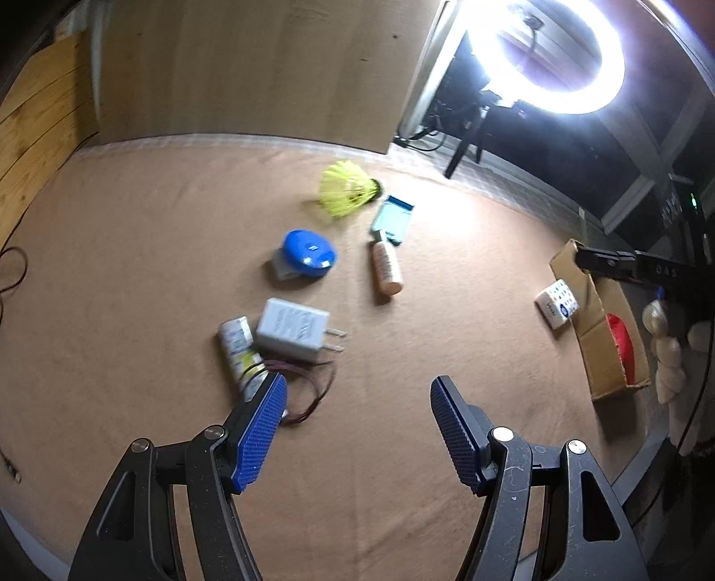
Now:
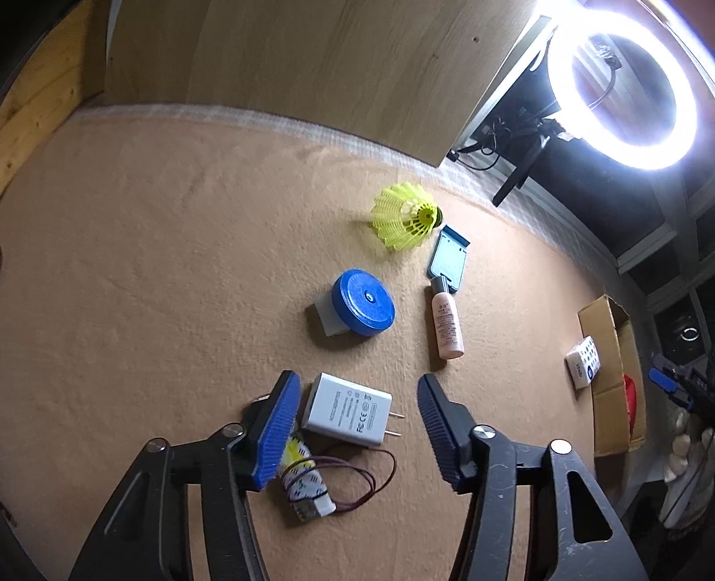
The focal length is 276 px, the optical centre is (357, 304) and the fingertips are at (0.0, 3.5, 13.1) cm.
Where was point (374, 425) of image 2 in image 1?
[313, 335]
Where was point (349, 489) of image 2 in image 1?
[299, 400]
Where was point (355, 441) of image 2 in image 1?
[297, 349]
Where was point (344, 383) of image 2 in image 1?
[287, 304]
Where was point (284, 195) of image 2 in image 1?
[249, 190]
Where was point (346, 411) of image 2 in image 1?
[288, 324]
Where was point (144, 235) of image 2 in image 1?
[143, 231]
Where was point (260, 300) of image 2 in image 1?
[230, 261]
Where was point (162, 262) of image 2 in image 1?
[158, 246]
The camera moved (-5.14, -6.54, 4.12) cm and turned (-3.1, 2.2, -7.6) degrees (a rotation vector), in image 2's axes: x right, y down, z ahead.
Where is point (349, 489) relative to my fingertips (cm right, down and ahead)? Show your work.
Same point in image 1: (299, 400)
Lens distortion: too large to triangulate
Depth by eye ≈ 15.1 cm
Right of the camera ≈ -0.5 cm
Down from the camera ≈ 12.1 cm
From the fingertips = (right, down, depth) − fingertips = (-0.5, 12.1, 15.1) − (0.0, 3.5, 13.1) = (-0.5, 8.6, 2.0) cm
Between the fingers? no
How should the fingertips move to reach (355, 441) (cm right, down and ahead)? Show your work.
Same point in image 1: (297, 349)
Lens distortion: too large to triangulate
Depth by eye ≈ 15.1 cm
Right of the camera ≈ -0.1 cm
Down from the camera ≈ 8.2 cm
From the fingertips = (right, down, depth) − fingertips = (-0.1, 8.2, 15.1) − (0.0, 3.5, 13.1) = (-0.1, 4.7, 2.0) cm
Between the fingers? no
